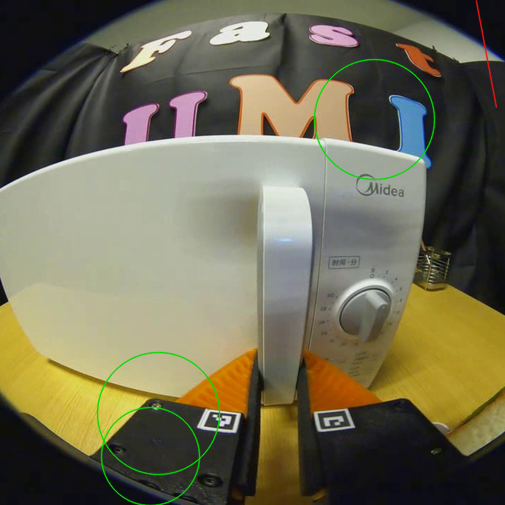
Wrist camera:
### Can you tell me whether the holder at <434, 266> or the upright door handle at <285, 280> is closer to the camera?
The upright door handle

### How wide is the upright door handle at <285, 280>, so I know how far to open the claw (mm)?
20 mm

